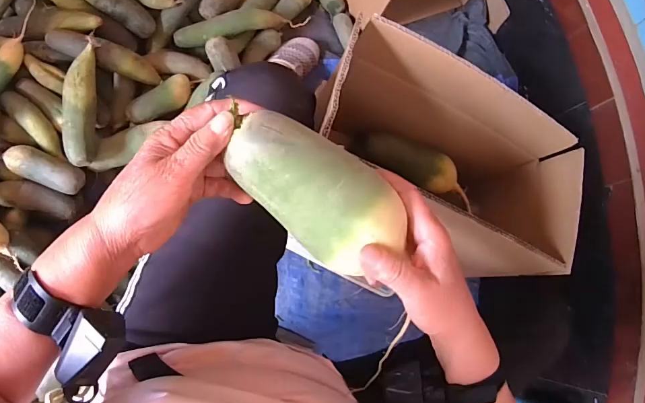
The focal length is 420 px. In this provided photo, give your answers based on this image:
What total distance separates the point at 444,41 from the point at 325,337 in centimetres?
80.5

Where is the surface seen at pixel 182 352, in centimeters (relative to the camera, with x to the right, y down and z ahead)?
(-13.0, 14.8, 36.7)

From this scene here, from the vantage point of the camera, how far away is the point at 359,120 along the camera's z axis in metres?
0.707

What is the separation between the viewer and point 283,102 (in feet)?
1.301

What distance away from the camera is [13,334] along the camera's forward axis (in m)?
0.228

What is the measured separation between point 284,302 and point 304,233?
56.1 cm

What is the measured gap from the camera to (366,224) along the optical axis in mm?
268

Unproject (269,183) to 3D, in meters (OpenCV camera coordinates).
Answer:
(-0.034, -0.012, 0.263)

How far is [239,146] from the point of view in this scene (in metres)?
0.259

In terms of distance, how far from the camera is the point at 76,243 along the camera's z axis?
0.792ft

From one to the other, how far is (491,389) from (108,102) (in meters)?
0.736

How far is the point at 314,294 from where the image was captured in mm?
808

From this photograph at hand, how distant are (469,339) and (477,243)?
17.0 centimetres

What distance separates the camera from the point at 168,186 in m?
0.249

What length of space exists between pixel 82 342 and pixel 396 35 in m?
0.435

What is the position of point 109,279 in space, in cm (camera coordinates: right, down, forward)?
(-14.8, 5.7, 26.2)

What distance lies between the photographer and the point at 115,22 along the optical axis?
2.246 ft
